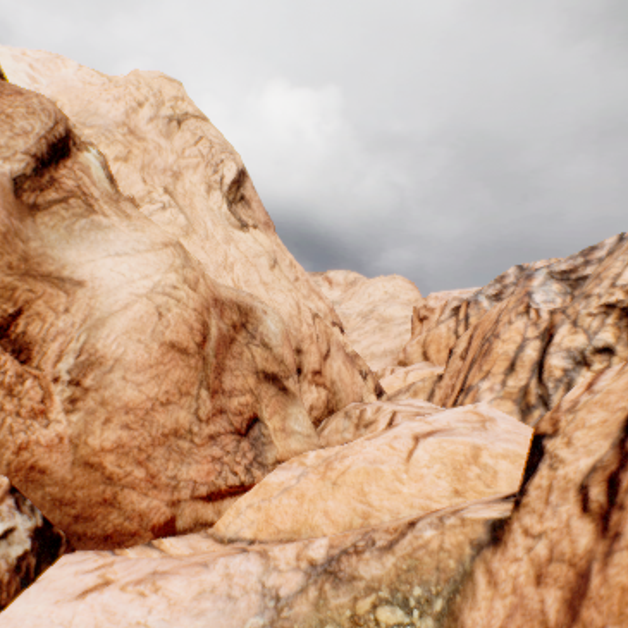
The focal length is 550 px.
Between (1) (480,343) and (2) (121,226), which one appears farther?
(1) (480,343)

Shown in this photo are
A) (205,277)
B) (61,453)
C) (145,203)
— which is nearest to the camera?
(61,453)

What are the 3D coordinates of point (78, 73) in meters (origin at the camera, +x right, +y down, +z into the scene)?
(-9.73, -9.90, 23.44)

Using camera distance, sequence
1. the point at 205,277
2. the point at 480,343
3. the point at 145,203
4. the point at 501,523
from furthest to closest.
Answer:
the point at 480,343 → the point at 145,203 → the point at 205,277 → the point at 501,523

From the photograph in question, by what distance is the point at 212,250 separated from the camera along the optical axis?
63.4 ft

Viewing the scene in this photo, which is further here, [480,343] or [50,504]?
[480,343]

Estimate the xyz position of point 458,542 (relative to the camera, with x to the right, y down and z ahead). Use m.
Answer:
(2.02, 3.21, 7.52)

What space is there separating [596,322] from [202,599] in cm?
1994

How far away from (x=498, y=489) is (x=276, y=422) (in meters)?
6.32

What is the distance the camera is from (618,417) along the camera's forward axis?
6540 millimetres

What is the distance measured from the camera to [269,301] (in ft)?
64.3

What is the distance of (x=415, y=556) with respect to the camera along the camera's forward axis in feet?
25.5

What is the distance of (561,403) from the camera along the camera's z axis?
8.45 m

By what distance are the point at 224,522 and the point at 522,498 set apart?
26.2ft

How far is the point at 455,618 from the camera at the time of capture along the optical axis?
711 cm

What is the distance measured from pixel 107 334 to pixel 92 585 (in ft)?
16.1

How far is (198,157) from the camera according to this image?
70.3ft

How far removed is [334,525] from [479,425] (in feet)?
14.0

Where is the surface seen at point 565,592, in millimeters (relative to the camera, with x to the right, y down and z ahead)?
(2586, 2876, 5491)

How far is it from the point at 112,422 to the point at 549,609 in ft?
29.7

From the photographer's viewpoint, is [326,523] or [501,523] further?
[326,523]

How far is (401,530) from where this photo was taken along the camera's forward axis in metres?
8.09

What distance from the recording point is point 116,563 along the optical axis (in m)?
10.6
